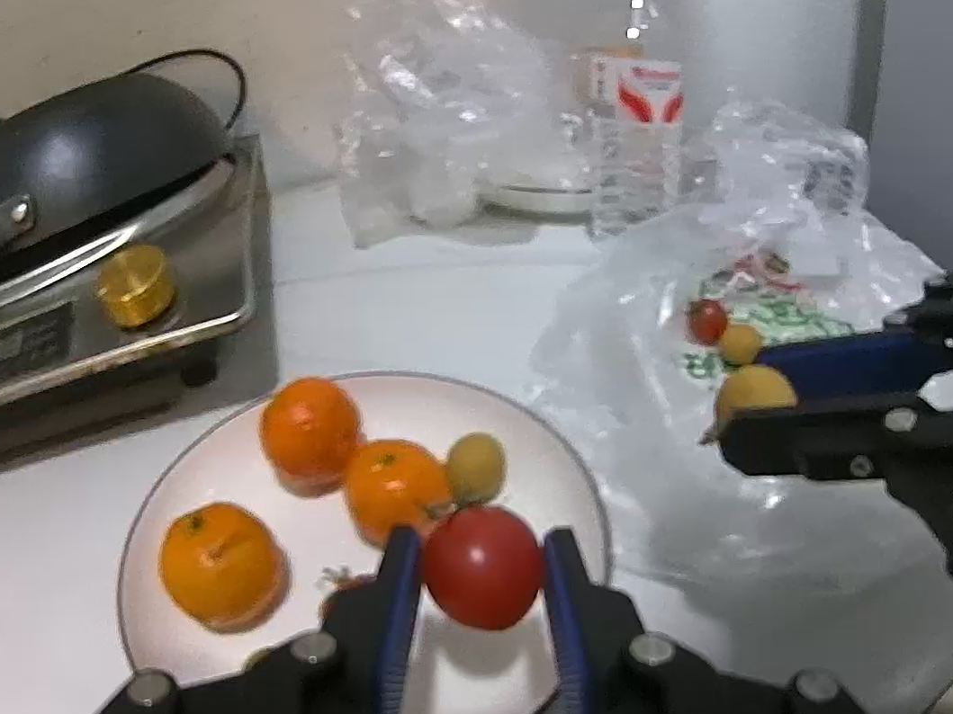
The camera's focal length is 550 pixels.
Question: Could you tell me the width of the tomato seen at (484,556) (metres)?
Answer: About 0.026 metres.

Question: quick check: the white plate seen at (474,685) or the big orange seen at (394,482) closer to cam?
Answer: The white plate.

